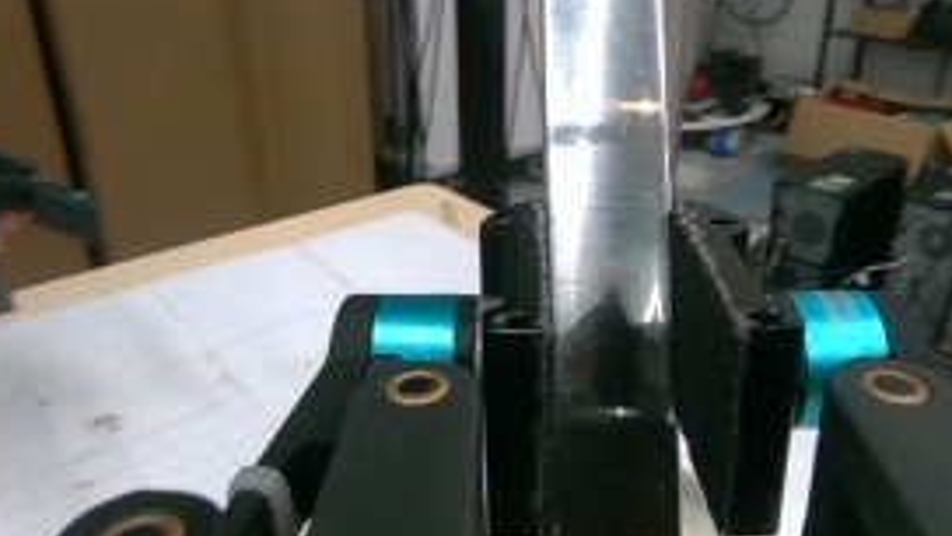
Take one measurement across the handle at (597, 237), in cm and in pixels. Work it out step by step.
Actual size ~ 1.5 cm
Edges: (549, 238), (668, 237)
Apparent size = sqrt((668 - 549)**2 + (238 - 237)**2) = 119 px
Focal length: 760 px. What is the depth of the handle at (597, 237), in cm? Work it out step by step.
Distance = focal length * actual size / apparent size = 760 * 1.5 / 119 = 9.6 cm
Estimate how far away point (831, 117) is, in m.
2.503
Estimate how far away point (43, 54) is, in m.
1.569
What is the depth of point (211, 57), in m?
1.724
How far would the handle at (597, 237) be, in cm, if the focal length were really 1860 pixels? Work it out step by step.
Distance = focal length * actual size / apparent size = 1860 * 1.5 / 119 = 23.4 cm
